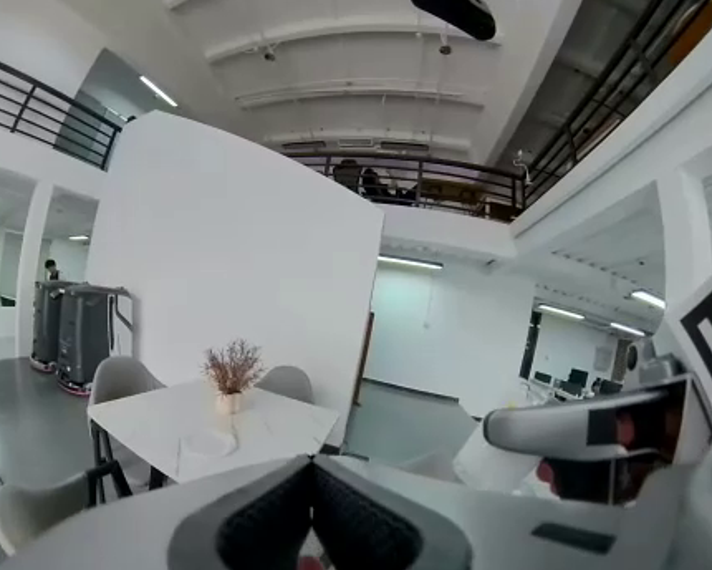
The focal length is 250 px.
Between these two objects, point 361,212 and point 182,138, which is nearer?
point 361,212

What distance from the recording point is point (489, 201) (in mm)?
3747

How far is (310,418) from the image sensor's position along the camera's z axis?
873 millimetres

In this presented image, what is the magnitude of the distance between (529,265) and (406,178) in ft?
7.440

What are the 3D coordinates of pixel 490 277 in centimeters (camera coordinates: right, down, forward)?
(242.2, -18.5, 440.9)

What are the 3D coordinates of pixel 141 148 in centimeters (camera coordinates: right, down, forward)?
(-276.8, -203.9, 251.6)

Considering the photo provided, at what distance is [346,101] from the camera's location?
528.5 centimetres

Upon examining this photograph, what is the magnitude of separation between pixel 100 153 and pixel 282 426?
4837 millimetres

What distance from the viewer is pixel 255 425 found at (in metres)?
0.704

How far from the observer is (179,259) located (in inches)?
84.55

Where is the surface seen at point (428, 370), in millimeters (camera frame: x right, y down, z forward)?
(1336, 1494, 4341)

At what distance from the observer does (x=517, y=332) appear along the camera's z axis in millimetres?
4252

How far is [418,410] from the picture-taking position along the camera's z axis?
362.7 centimetres

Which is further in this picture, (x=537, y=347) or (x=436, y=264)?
(x=537, y=347)

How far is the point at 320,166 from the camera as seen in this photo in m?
4.001

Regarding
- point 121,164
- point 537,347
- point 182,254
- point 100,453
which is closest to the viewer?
point 100,453

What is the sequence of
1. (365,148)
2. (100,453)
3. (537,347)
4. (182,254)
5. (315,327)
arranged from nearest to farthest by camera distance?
(100,453) < (315,327) < (182,254) < (537,347) < (365,148)

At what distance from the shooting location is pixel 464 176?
12.093 ft

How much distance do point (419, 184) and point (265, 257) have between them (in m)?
2.698

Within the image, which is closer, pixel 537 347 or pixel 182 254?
pixel 182 254

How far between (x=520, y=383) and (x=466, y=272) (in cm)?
227.5

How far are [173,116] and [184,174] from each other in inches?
45.12

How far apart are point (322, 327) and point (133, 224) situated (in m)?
2.700
